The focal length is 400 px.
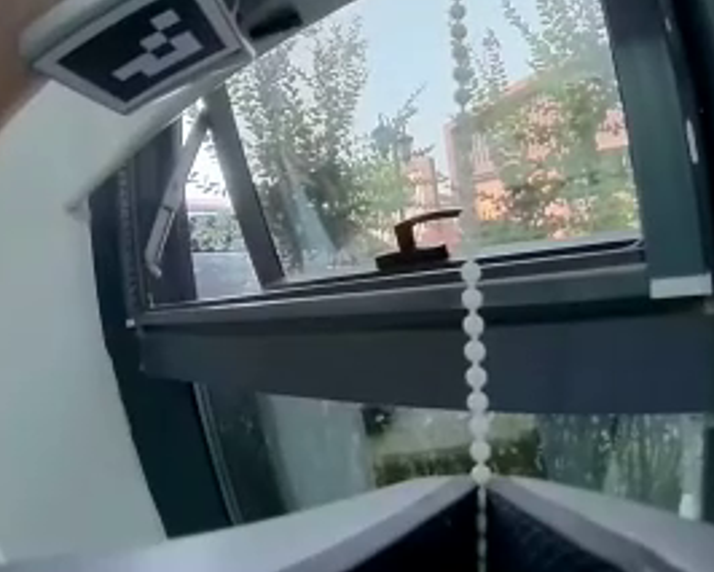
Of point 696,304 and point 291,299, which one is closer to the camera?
point 696,304

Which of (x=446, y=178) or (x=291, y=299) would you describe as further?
(x=446, y=178)

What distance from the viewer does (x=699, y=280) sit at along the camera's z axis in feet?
0.499

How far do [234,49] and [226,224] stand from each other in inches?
25.44

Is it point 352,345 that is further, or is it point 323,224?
point 323,224

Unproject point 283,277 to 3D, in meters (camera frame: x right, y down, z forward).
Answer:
(-0.136, -0.014, 0.766)

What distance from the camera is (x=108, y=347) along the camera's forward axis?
0.600m

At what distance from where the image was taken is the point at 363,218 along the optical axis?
0.609 meters

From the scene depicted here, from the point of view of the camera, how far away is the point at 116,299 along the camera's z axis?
608 mm

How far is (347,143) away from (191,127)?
0.313 meters

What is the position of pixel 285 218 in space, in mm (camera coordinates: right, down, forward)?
(-126, -116, 723)

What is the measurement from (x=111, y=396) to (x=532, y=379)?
1.995ft

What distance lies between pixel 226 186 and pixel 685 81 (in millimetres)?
733

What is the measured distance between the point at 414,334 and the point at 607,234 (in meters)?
0.268

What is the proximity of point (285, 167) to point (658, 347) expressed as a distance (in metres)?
0.628

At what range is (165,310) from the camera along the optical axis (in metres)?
0.544

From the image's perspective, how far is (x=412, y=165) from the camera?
1.734ft

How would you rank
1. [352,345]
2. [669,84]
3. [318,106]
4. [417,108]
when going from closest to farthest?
[669,84]
[352,345]
[417,108]
[318,106]

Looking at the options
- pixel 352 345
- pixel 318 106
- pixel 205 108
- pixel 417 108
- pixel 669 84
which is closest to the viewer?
pixel 669 84

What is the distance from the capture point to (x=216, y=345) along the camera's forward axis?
0.473m

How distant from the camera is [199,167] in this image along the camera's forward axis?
719 mm

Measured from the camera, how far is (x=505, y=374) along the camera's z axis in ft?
0.815

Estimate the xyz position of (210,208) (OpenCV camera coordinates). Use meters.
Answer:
(-0.265, -0.136, 0.740)
